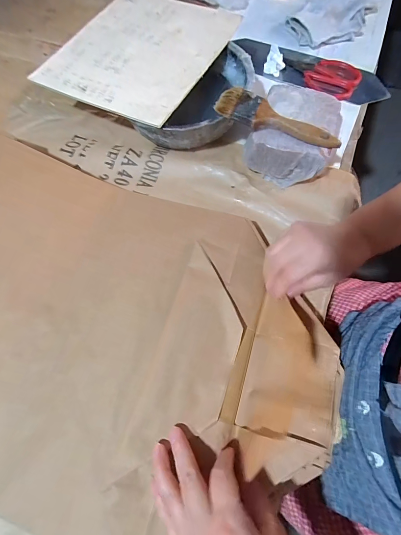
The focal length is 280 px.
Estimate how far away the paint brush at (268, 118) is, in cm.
38.8
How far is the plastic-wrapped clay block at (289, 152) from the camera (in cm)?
43.6
